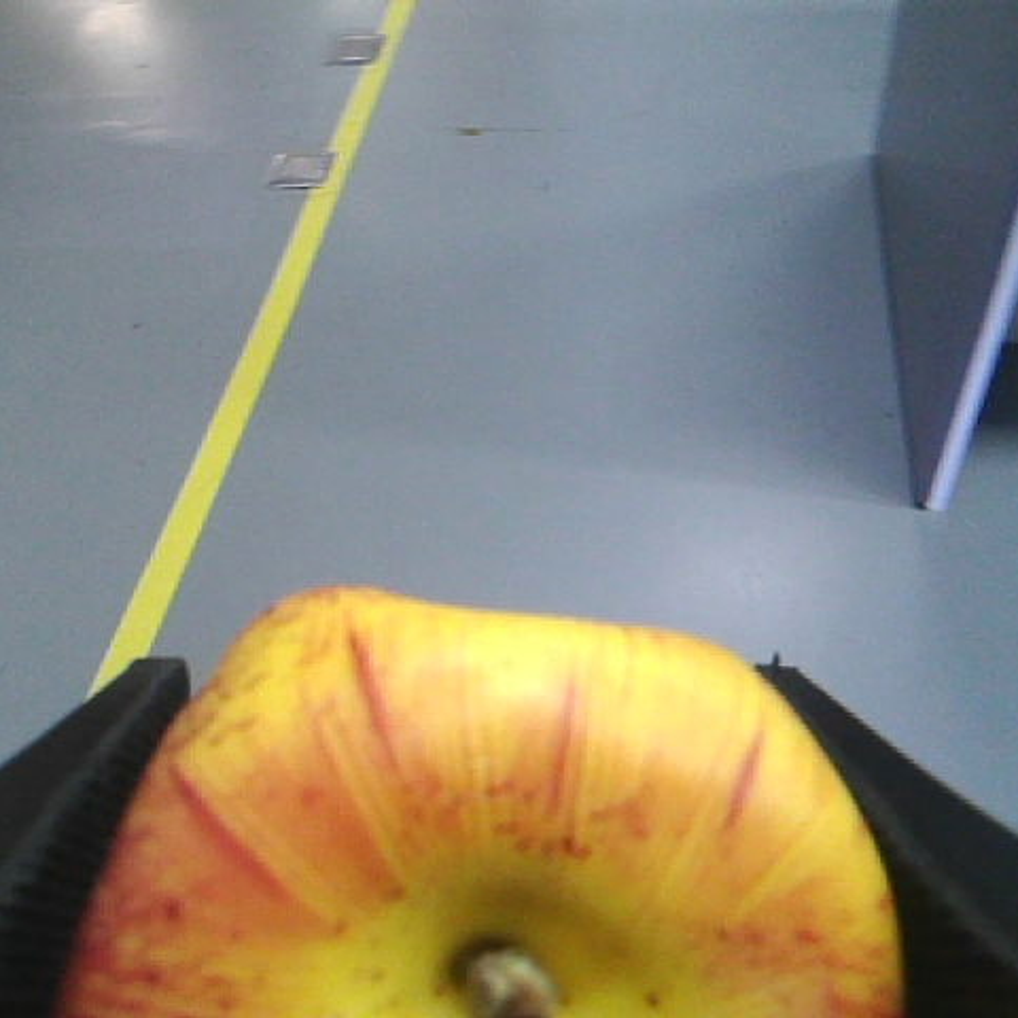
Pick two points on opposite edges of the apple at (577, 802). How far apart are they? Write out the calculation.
True size ≈ 6.4 cm
Edge pixels: (132, 802), (853, 802)
Size in the image = 853 − 132 = 721 px
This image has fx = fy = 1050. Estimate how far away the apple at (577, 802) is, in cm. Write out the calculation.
Distance from the camera = focal length × true size / size in the image = 1050 × 6.4 / 721 = 9.3 cm
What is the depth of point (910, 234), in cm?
148.1
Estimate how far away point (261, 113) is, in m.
2.219
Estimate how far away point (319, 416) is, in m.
1.618
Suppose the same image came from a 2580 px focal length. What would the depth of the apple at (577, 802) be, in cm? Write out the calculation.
Distance from the camera = focal length × true size / size in the image = 2580 × 6.4 / 721 = 22.9 cm
